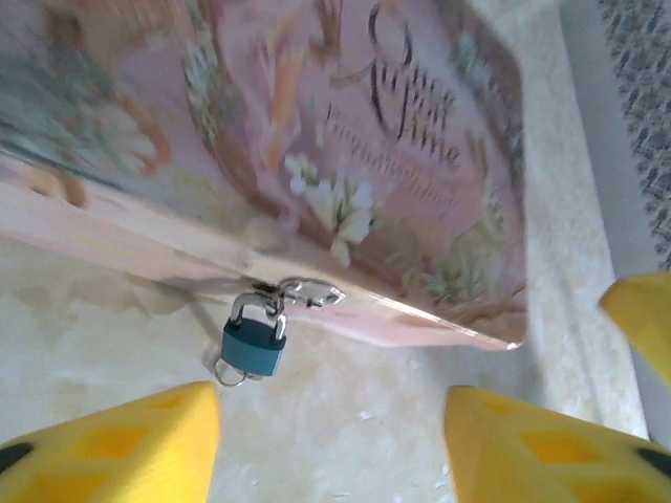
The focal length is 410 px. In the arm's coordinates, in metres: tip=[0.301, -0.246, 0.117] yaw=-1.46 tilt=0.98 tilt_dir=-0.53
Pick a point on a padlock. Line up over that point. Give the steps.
Padlock: pixel (253, 345)
Where the gripper would land: (287, 401)
Gap right in the picture ≈ 0.019 m, after correcting for the viewing angle (in raw pixels, the point is left of the landing spot)
Gap up in the picture ≈ 0.016 m
Picture right, in the arm's axes = (cos(yaw), sin(yaw)) = (cos(-1.46), sin(-1.46)) = (0.111, -0.994)
Picture up, in the arm's axes = (-sin(yaw), cos(yaw)) = (0.994, 0.111)
Move = gap right × picture right + gap up × picture up = 0.019 × (0.111, -0.994) + 0.016 × (0.994, 0.111) = (0.018, -0.017) m
Target = tip + move = (0.301, -0.246) + (0.018, -0.017) = (0.319, -0.263) m
Length of the move = √(0.018² + (-0.017)²) = 0.025 m
Lined up before the move (within 0.02 m)? 0.025 ≥ 0.02, so no
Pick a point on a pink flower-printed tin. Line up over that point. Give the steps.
Pink flower-printed tin: pixel (337, 138)
Where the gripper would land: (287, 401)
Gap right in the picture ≈ 0.016 m
Gap up in the picture ≈ 0.081 m
Picture right, in the arm's axes = (cos(yaw), sin(yaw)) = (cos(-1.46), sin(-1.46)) = (0.111, -0.994)
Picture up, in the arm's axes = (-sin(yaw), cos(yaw)) = (0.994, 0.111)
Move = gap right × picture right + gap up × picture up = 0.016 × (0.111, -0.994) + 0.081 × (0.994, 0.111) = (0.082, -0.007) m
Target = tip + move = (0.301, -0.246) + (0.082, -0.007) = (0.383, -0.253) m
Length of the move = √(0.082² + (-0.007)²) = 0.082 m
Lined up before the move (within 0.02 m)? 0.082 ≥ 0.02, so no
